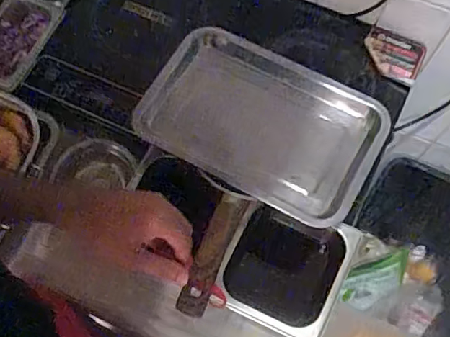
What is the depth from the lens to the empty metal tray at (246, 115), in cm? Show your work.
Opposite edges: (160, 71), (367, 177)
Physical size across the line of sight: about 32.3 cm
Size in the image = sqrt((367 - 160)^2 + (177 - 71)^2) = 233 px
Focal length: about 520 px
Distance = focal length * physical size / size in the image = 520 * 32.3 / 233 = 72.1 cm
